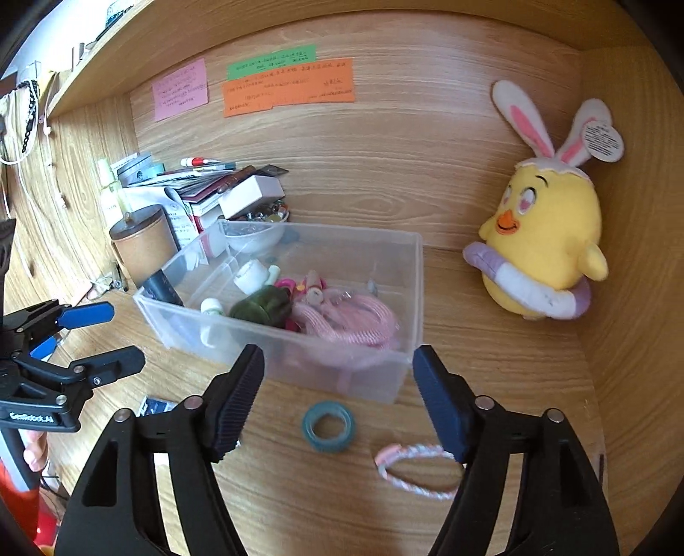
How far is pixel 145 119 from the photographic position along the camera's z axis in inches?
13.80

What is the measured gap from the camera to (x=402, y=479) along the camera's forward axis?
14.6cm

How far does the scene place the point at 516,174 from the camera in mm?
224

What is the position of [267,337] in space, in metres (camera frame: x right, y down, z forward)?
(-0.047, 0.036, 0.173)

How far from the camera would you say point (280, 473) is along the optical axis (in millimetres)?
155

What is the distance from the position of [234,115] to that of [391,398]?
43.1cm

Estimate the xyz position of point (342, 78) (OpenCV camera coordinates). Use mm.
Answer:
(6, -266, 268)

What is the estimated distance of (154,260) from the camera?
0.973 ft

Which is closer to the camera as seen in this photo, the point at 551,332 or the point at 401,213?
the point at 551,332

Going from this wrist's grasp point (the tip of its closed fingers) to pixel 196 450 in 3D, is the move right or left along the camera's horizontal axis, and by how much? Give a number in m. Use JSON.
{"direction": "left", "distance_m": 0.038}

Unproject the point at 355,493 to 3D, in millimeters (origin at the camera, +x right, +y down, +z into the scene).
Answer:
(12, 146, 141)

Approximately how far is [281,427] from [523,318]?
0.916ft

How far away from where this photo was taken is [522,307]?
21.7cm

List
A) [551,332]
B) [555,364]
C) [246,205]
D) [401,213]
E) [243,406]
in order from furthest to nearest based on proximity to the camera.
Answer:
[401,213] → [246,205] → [551,332] → [555,364] → [243,406]

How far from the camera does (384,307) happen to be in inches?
8.77

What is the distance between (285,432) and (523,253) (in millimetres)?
260

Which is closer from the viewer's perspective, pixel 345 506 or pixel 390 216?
pixel 345 506

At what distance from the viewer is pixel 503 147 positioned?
0.856ft

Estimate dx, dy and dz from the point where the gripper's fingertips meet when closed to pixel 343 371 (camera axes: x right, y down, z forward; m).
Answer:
(0.003, 0.025, 0.050)

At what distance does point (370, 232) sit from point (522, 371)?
0.709 ft

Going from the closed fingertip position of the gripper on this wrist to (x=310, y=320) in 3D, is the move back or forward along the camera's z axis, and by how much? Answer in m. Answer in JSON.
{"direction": "forward", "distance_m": 0.089}

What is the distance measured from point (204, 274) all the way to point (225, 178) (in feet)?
0.517

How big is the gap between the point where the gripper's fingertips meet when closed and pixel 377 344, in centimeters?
5.7

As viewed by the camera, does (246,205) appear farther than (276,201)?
No

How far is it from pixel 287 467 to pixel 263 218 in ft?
1.010

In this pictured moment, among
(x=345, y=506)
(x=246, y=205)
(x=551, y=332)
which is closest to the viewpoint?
(x=345, y=506)

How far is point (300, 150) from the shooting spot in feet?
1.142
